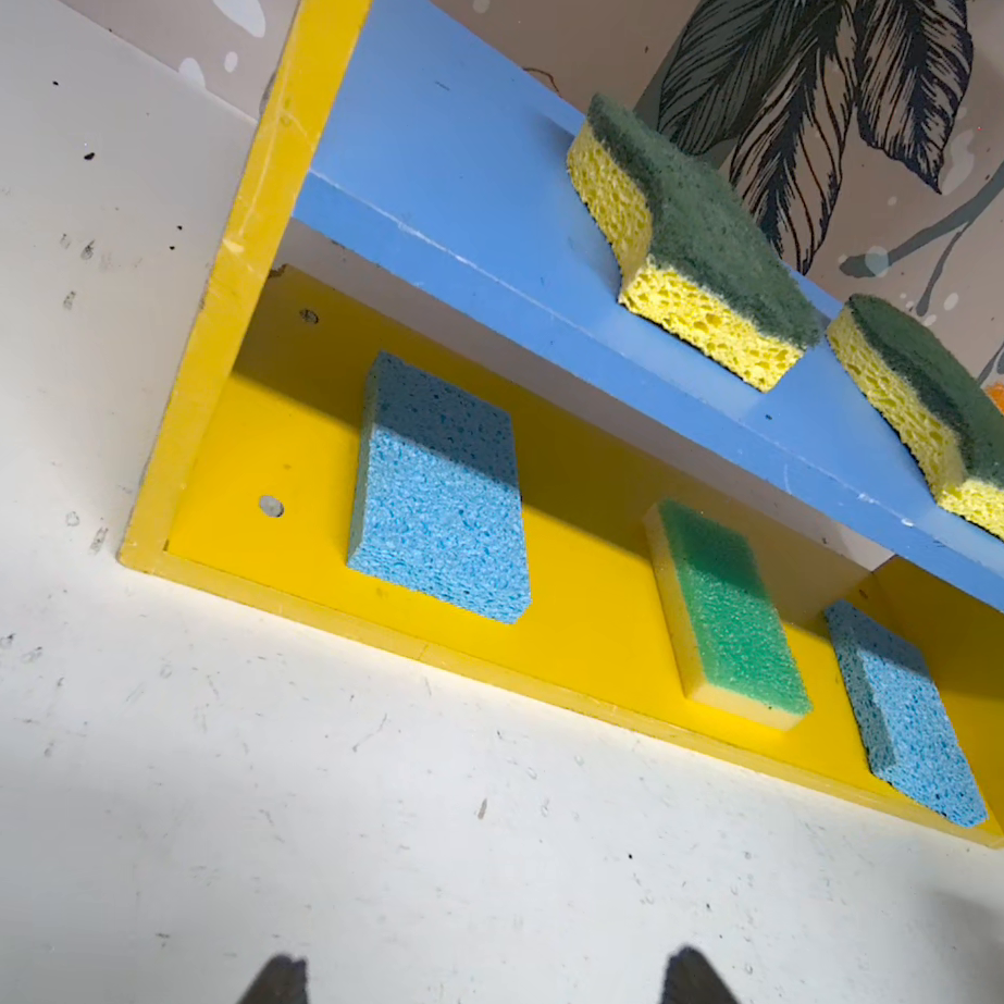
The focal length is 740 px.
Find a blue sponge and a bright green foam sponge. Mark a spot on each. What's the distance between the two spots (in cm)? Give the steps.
Blue sponge: at (437, 540), depth ≈ 29.5 cm
Bright green foam sponge: at (735, 657), depth ≈ 35.3 cm
Offset in the image plane ≈ 14.9 cm
Depth offset = 35.3 - 29.5 = 5.8 cm
Total distance = sqrt(offset in the image plane^2 + depth offset^2) = sqrt(14.9^2 + 5.8^2) = 16.0 cm
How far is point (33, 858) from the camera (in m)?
0.18
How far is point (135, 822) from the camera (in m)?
0.20
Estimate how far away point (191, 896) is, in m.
0.20
